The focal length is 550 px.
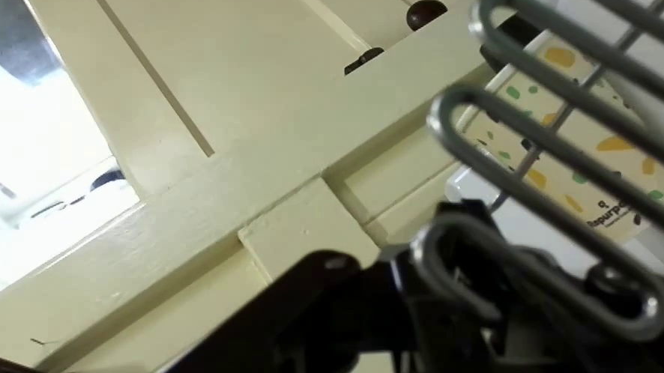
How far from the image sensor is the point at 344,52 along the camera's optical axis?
0.801 m

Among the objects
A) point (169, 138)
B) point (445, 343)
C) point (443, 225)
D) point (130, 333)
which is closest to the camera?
point (445, 343)

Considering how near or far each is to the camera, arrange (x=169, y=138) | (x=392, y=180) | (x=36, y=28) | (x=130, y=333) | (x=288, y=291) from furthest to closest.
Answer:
(x=36, y=28) > (x=169, y=138) > (x=392, y=180) > (x=130, y=333) > (x=288, y=291)

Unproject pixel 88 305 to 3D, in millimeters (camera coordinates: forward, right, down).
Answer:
(505, -218, 107)

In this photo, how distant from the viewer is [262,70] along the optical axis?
0.813 meters

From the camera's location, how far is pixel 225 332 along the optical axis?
101 millimetres

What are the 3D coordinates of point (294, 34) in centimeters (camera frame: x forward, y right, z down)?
(83.9, -5.7, -23.2)

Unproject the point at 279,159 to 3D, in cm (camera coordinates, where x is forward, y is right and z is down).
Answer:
(56.4, -5.3, -2.7)

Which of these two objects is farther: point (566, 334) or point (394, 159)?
point (394, 159)

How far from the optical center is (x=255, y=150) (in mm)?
579

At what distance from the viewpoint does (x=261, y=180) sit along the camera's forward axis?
0.553 m

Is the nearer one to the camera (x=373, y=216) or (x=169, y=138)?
(x=373, y=216)

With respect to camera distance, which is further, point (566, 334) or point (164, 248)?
point (164, 248)

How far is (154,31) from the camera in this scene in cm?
90.5

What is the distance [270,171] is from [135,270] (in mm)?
157

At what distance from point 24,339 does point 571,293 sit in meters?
0.517

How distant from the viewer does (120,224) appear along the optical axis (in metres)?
0.554

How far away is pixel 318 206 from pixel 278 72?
34.0 centimetres

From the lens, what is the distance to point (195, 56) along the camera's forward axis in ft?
2.808

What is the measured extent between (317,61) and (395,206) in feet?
1.134

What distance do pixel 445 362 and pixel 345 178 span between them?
0.477 m

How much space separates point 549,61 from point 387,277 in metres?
0.211

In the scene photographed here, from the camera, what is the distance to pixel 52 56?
95.5 centimetres
